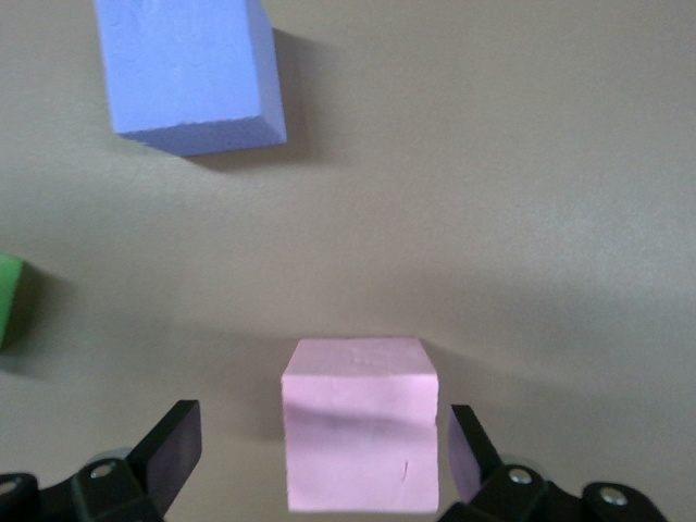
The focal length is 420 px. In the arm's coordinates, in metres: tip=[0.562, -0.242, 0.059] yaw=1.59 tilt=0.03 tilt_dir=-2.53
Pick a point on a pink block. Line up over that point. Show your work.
Pink block: pixel (361, 422)
Spot straight below the gripper: (325, 422)
Error right in the picture ≈ 0.014 m
Error up in the picture ≈ 0.000 m
Picture right, in the arm's axes = (cos(yaw), sin(yaw)) = (cos(1.59), sin(1.59)) = (-0.019, 1.000)
Picture up, in the arm's axes = (-sin(yaw), cos(yaw)) = (-1.000, -0.019)
Move = error right * picture right + error up * picture up = 0.014 * (-0.019, 1.000) + 0.000 * (-1.000, -0.019) = (0.000, 0.014) m
Goal = tip + move = (0.562, -0.242) + (0.000, 0.014) = (0.562, -0.228) m
Distance to move = sqrt(0.000^2 + 0.014^2) = 0.014 m
Already lined up (within 0.02 m)? 0.014 < 0.02, so yes
